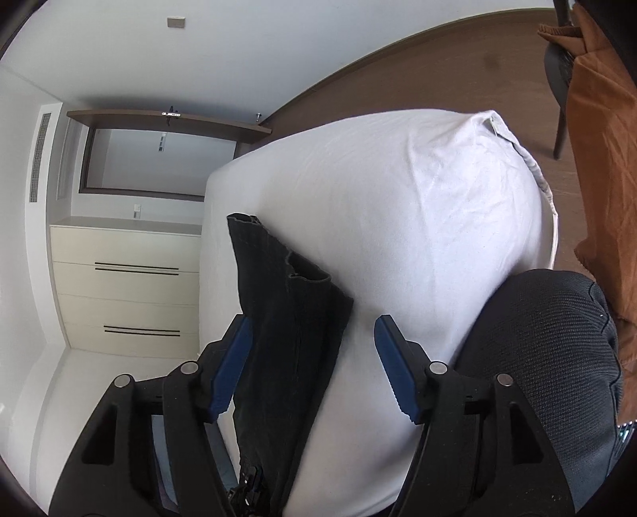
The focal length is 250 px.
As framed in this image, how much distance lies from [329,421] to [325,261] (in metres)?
0.179

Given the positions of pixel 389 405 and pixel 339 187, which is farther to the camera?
pixel 339 187

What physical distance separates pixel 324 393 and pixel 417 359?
186 millimetres

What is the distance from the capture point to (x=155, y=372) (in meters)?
2.596

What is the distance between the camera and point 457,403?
60 millimetres

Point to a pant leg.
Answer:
(287,318)

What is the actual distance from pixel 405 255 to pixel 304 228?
0.144 m

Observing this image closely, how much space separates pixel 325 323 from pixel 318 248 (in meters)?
0.083

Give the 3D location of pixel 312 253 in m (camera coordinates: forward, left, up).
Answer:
(0.270, 0.002, 0.007)

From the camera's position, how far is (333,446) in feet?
0.712

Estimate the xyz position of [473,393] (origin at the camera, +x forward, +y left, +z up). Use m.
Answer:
(0.065, -0.058, -0.049)

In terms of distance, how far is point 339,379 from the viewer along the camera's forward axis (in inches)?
8.80

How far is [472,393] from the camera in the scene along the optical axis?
6.5 cm

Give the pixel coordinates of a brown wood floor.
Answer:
(438, 64)

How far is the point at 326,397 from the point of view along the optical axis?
0.238 metres

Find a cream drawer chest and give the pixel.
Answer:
(127, 286)

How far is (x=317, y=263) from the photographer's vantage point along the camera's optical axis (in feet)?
0.855

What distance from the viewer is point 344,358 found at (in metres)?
0.222

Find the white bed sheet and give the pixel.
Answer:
(418, 223)
